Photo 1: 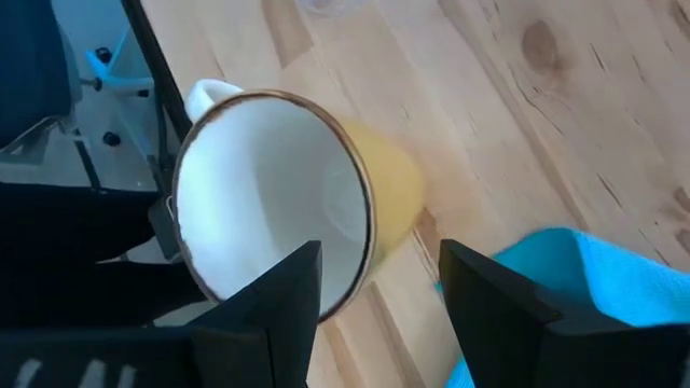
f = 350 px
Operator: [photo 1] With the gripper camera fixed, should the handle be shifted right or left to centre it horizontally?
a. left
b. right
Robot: b
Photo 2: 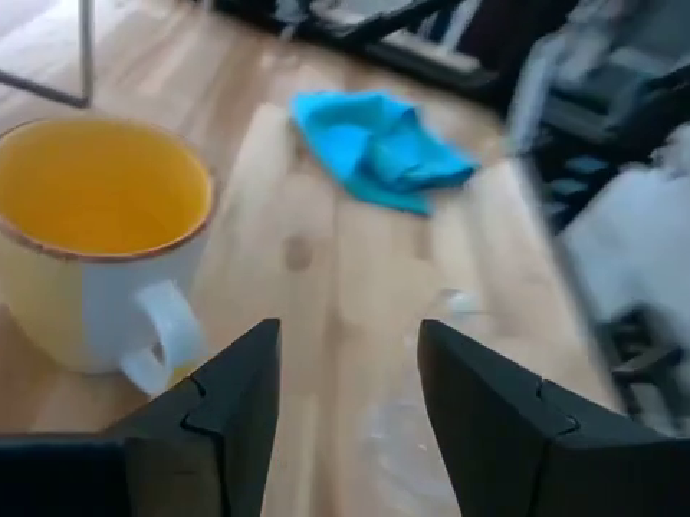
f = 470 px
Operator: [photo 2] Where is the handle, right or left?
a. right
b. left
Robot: b
